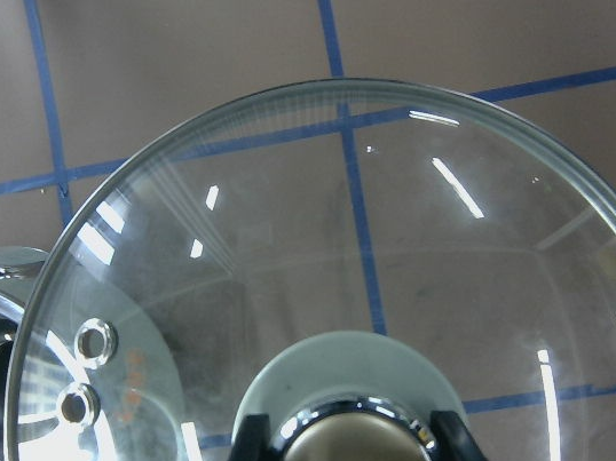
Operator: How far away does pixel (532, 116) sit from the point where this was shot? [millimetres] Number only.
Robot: 412
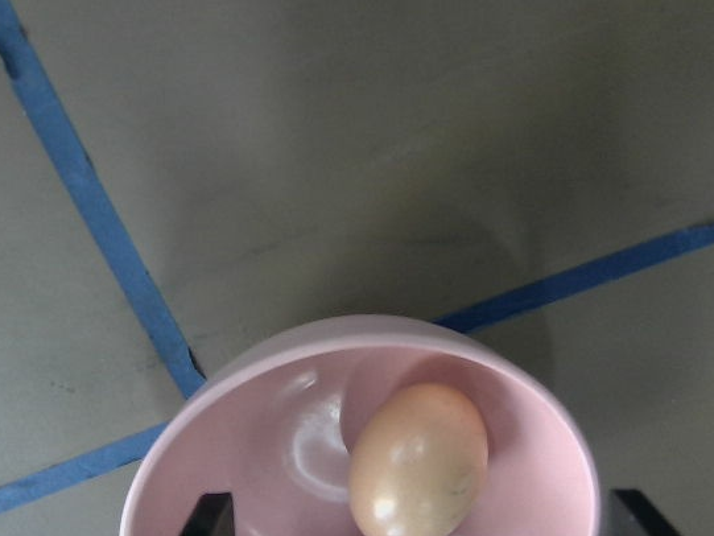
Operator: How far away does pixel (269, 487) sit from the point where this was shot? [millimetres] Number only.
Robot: 210
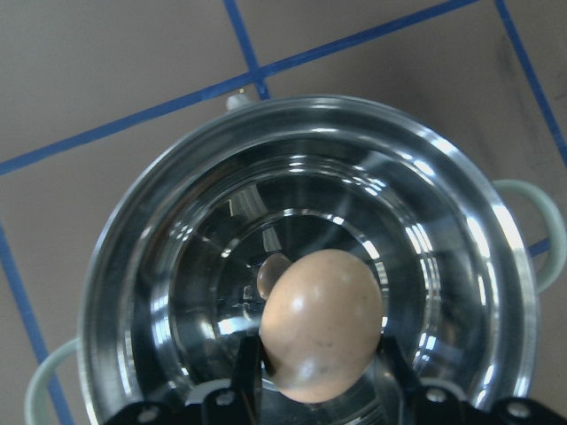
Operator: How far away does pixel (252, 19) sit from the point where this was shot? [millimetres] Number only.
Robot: 363
